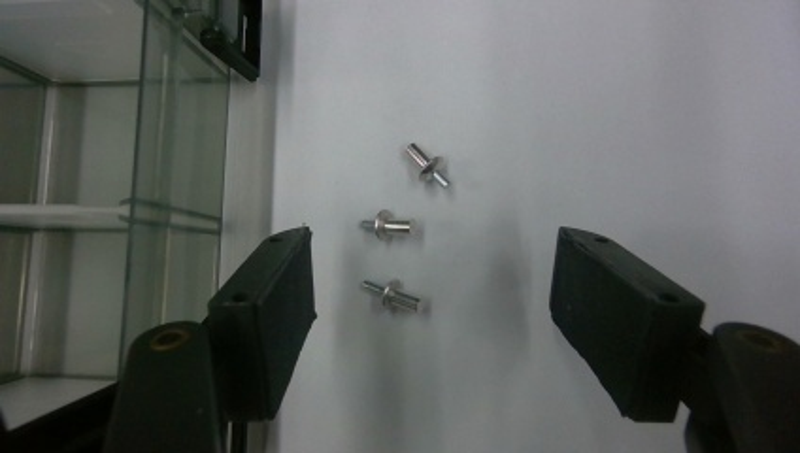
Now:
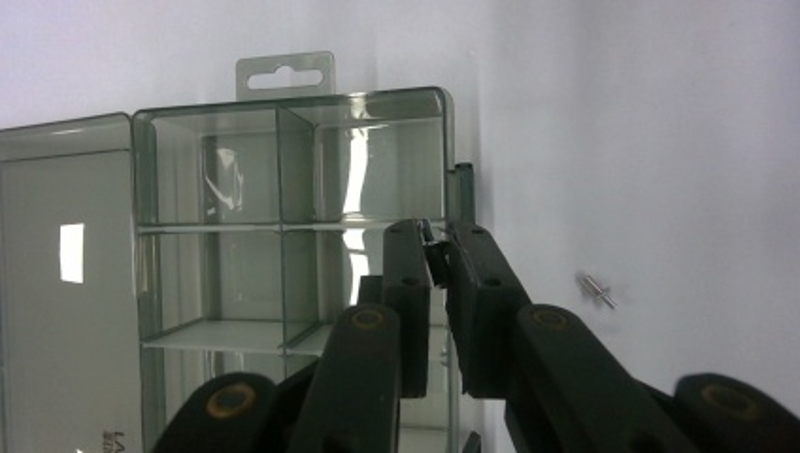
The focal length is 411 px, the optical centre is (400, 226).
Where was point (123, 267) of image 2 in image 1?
out of view
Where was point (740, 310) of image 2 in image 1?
[619, 195]
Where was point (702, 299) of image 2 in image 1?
[570, 180]
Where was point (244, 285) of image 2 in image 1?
out of view
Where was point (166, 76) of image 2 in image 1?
out of view
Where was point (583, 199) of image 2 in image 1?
[413, 46]
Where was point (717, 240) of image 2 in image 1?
[587, 100]
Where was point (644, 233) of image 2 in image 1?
[492, 90]
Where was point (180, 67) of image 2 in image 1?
out of view
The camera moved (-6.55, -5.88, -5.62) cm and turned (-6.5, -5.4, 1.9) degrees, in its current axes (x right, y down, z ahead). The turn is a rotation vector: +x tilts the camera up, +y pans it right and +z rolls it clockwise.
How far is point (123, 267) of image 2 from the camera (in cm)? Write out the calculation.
In image 1: out of view, so can't triangulate
Estimated depth ≈ 21.5 cm
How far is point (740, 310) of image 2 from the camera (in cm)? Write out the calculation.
In image 1: (619, 195)
Lens distortion: small
Without the rotation = (619, 195) rotated by (6.5, 5.4, -1.9) degrees = (674, 136)
Shift in y = 136 − 310 = -174 px
Pixels from centre = 136 − 226 = -90 px
Depth = (focal length × move down − pixels from centre × move ahead) / shift = (411 × (-5.88) − (-90) × (-5.62)) / (-174) = (-2416.68 − 505.8) / (-174) = -2922.48 / (-174) = 16.8 cm
